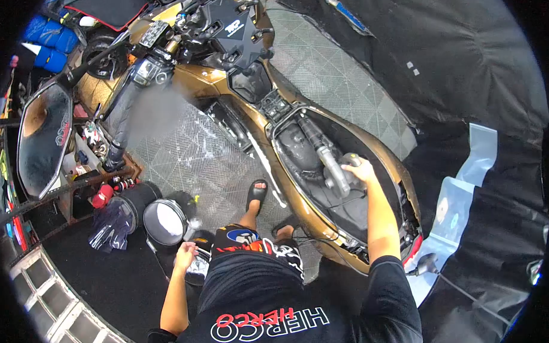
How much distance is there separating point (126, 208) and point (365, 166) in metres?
1.351

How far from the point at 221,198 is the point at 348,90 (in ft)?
4.540

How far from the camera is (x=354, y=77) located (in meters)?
1.376

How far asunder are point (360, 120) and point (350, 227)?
1.076 meters

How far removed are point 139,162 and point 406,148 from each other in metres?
2.564

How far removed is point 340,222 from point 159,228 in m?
1.194

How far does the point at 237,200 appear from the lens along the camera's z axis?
141.8 cm

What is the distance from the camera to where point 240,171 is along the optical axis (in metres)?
1.374

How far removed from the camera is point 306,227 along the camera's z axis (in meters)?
0.676

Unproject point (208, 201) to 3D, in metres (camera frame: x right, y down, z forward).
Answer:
(-0.518, 0.240, 1.383)

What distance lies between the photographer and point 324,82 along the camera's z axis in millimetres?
1351

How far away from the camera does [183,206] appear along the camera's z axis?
1342mm

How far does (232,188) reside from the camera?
1397 millimetres

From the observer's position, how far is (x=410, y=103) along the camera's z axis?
4.509ft

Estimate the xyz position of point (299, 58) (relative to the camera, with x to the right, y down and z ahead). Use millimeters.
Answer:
(207, -921, 1301)

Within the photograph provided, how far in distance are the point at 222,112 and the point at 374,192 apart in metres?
0.872

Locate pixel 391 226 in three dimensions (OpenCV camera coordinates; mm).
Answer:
(298, 140, 388)

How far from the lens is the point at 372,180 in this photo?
56.0cm
